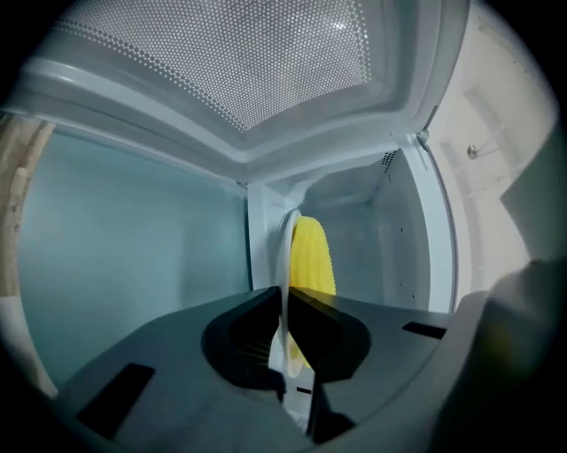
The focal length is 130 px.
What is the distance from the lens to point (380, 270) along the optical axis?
305mm

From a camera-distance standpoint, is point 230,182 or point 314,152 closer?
point 314,152

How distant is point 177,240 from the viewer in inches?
4.15

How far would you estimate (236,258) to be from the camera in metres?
0.17

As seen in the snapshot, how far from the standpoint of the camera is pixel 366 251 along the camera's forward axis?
1.077ft

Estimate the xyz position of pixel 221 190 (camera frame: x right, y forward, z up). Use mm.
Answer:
(-80, 161, 44)

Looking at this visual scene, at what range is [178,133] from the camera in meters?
0.08

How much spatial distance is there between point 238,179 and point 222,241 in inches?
3.35

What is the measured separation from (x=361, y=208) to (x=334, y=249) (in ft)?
0.46

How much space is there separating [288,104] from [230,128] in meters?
0.05

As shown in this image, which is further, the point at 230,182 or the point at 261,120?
the point at 230,182

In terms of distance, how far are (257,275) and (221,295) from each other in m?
0.05

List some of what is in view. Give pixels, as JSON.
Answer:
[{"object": "white plate", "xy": [284, 257]}]

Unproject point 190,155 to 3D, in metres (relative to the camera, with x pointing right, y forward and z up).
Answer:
(-0.093, 0.110, 0.070)

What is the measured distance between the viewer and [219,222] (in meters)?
0.15

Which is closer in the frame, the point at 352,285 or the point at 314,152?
the point at 314,152

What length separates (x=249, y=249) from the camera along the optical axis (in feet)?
0.64

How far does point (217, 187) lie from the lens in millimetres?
156
